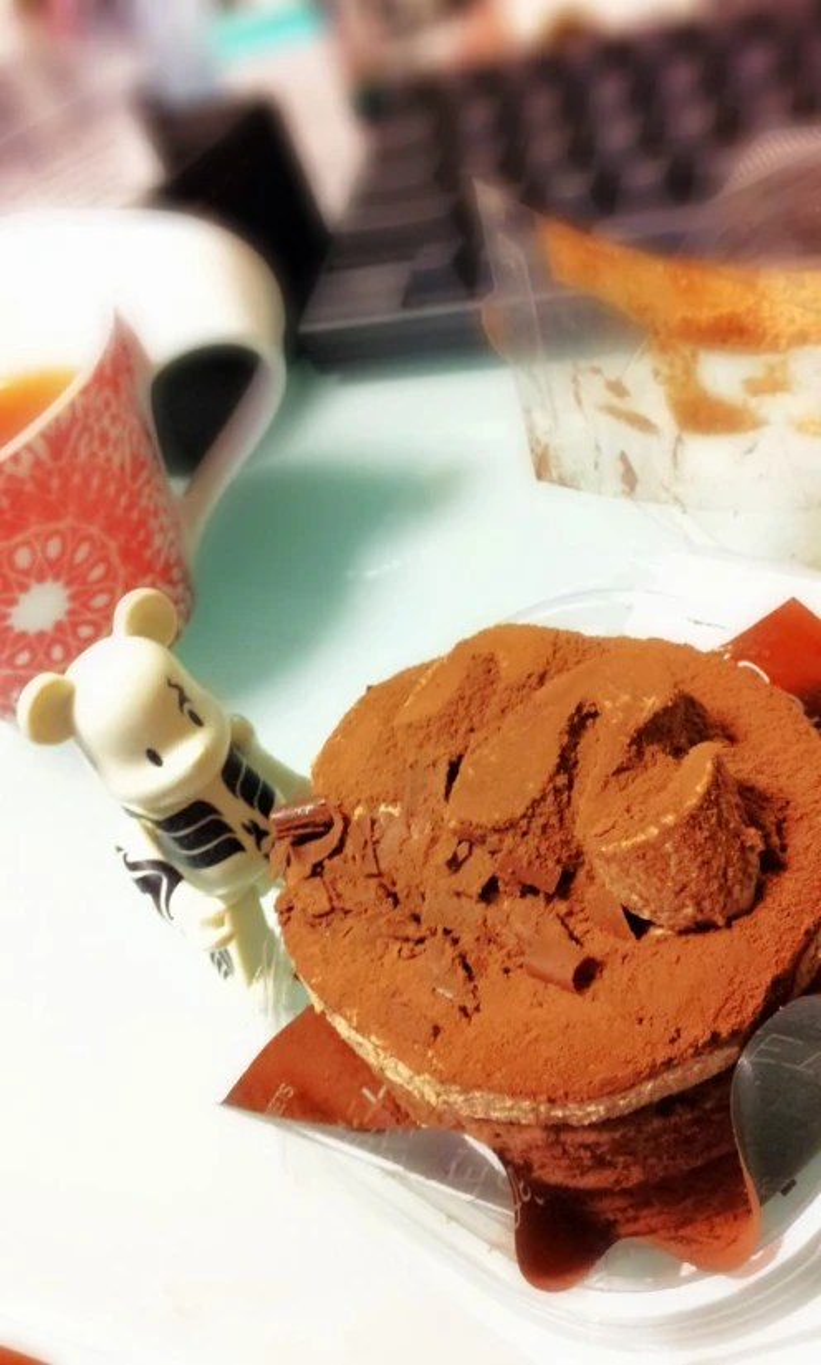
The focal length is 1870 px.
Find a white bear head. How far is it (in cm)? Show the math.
Location: (133, 710)
Opposite edges: (91, 646), (189, 799)
Size in the image = sqrt((189 - 91)**2 + (799 - 646)**2) = 182 px
True size ~ 2.6 cm
Depth = focal length * true size / size in the image = 1870 * 2.6 / 182 = 26.7 cm
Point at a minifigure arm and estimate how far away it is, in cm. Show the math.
Location: (172, 889)
Opposite edges: (121, 828), (224, 947)
Size in the image = sqrt((224 - 121)**2 + (947 - 828)**2) = 157 px
True size ~ 2.4 cm
Depth = focal length * true size / size in the image = 1870 * 2.4 / 157 = 28.6 cm
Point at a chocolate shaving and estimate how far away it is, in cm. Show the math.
Location: (303, 836)
Opposite edges: (275, 877), (326, 801)
Size in the image = sqrt((326 - 275)**2 + (877 - 801)**2) = 92 px
True size ~ 1.3 cm
Depth = focal length * true size / size in the image = 1870 * 1.3 / 92 = 26.4 cm
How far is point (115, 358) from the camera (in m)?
0.31
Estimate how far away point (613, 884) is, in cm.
23.9
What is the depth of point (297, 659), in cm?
35.3
